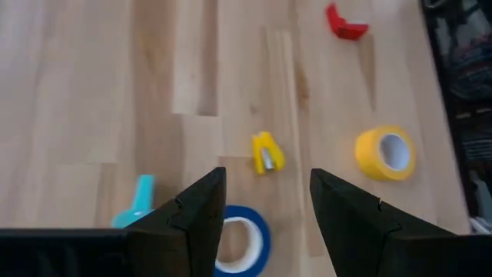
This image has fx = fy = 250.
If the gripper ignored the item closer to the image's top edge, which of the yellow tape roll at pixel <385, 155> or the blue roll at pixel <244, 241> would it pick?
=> the blue roll
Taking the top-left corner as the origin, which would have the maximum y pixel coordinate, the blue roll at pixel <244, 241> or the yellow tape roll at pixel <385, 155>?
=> the blue roll
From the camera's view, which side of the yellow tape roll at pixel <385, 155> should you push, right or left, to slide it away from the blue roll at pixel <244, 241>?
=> left
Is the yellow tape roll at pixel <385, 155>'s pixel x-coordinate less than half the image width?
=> no
